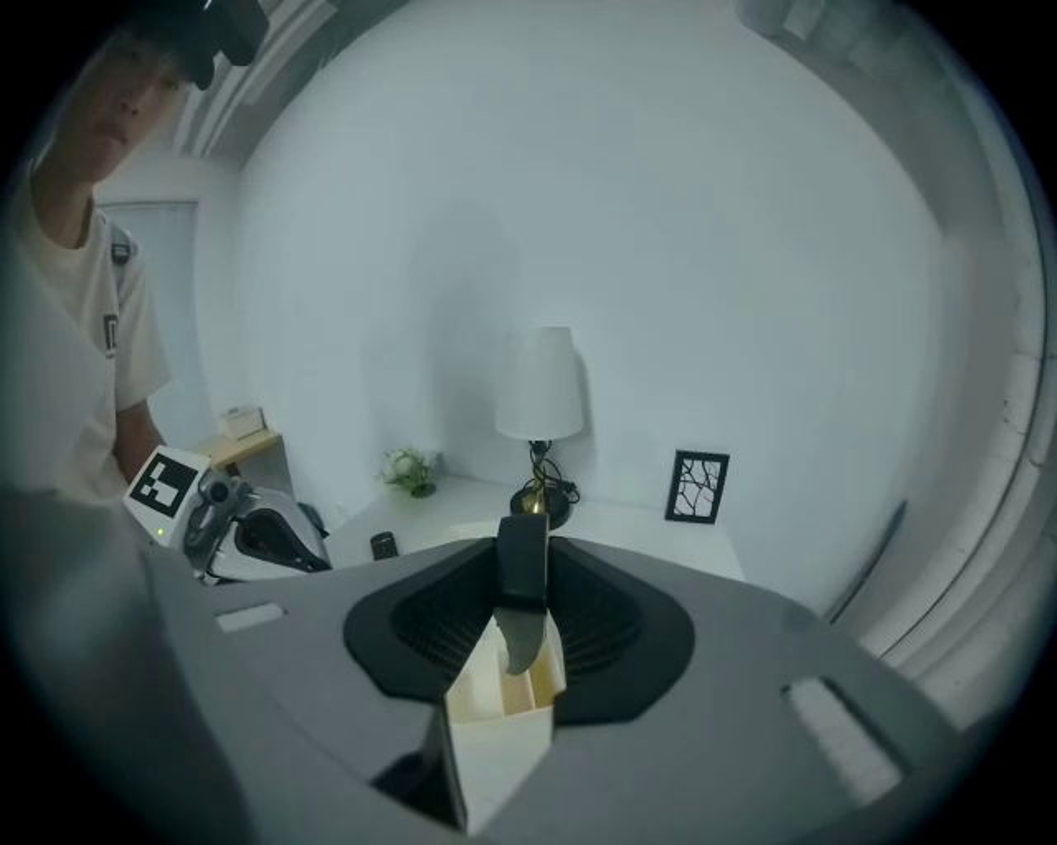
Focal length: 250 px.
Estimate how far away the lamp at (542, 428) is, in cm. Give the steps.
Physical size ≈ 13.9 cm
Edges: (497, 428), (580, 428)
Size in pixels = 580 − 497 = 83 px
Distance = focal length × physical size ÷ size in pixels = 250 × 13.9 ÷ 83 = 41.9 cm
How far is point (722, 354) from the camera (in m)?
0.39
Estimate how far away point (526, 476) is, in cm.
60.4
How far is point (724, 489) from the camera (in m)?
0.45
